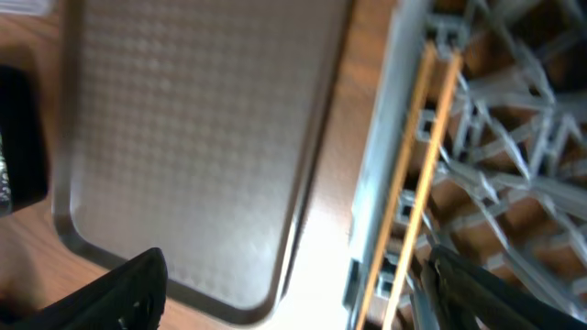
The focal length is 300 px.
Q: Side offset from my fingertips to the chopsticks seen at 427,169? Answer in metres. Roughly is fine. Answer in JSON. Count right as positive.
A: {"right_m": 0.10}
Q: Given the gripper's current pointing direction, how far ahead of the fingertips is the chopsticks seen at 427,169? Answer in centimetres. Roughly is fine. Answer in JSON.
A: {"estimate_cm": 13}
